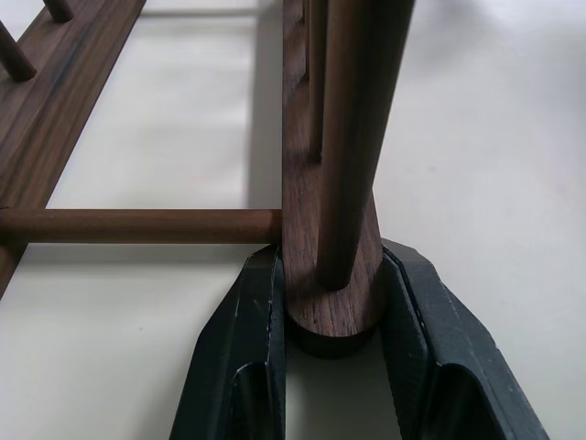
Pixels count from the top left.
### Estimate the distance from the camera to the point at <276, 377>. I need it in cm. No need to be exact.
6

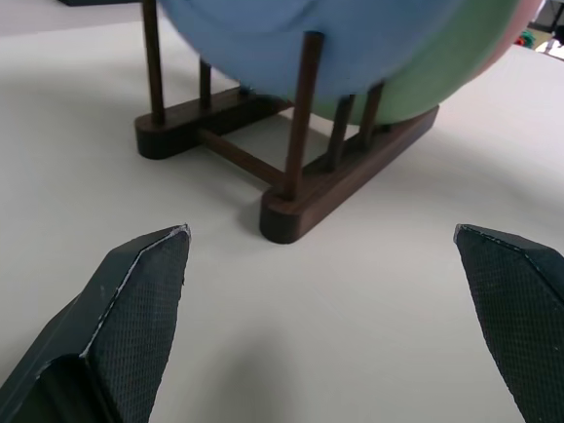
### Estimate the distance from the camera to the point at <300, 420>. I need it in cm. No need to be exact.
12

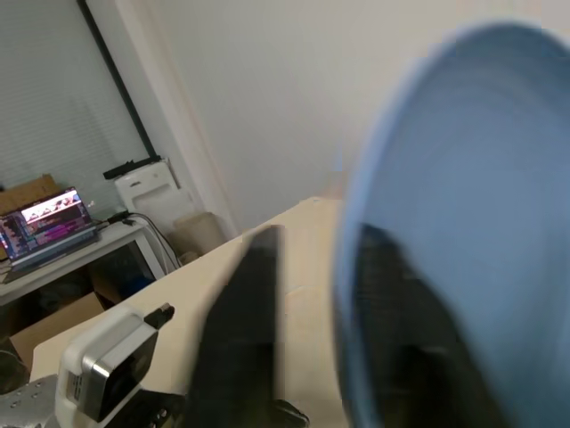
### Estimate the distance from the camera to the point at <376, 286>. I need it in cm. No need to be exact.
7

